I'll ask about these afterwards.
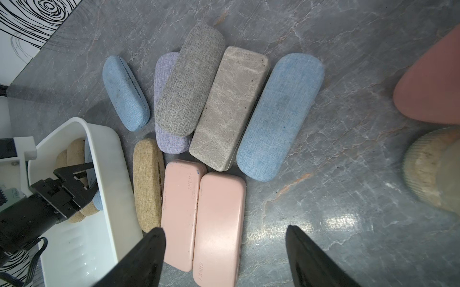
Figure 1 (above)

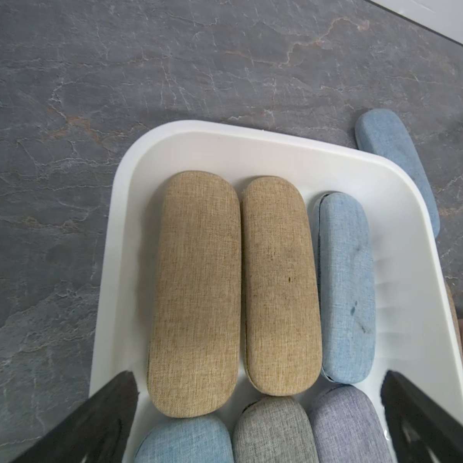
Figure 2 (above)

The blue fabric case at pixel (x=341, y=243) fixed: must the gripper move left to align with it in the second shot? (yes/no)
no
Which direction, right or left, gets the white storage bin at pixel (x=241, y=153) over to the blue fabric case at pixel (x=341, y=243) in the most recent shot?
right
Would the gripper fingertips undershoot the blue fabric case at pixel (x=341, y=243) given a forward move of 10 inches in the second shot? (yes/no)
no
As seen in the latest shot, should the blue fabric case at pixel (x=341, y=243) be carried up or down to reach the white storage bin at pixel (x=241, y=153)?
up
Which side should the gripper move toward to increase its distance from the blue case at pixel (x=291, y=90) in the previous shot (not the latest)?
left
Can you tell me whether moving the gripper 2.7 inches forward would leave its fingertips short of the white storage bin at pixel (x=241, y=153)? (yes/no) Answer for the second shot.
yes
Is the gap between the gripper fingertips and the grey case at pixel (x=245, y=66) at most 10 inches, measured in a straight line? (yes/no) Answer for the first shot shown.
yes
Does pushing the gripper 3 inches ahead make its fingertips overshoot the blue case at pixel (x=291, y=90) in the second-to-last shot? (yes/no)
no
